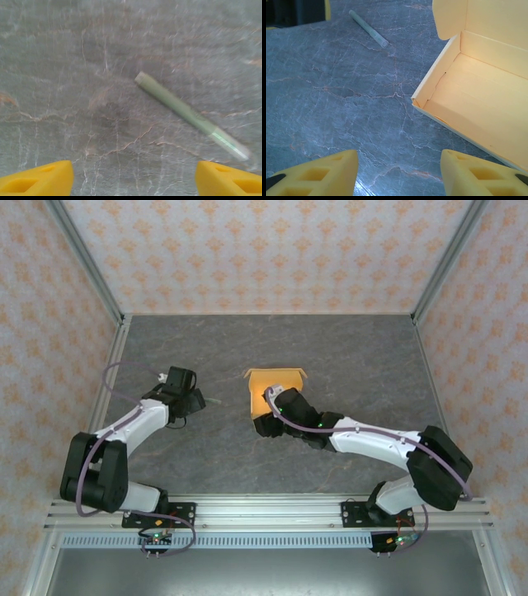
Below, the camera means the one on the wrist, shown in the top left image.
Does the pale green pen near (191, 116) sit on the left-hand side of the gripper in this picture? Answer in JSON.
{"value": false}
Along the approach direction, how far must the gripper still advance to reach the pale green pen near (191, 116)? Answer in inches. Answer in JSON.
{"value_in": 2.7}
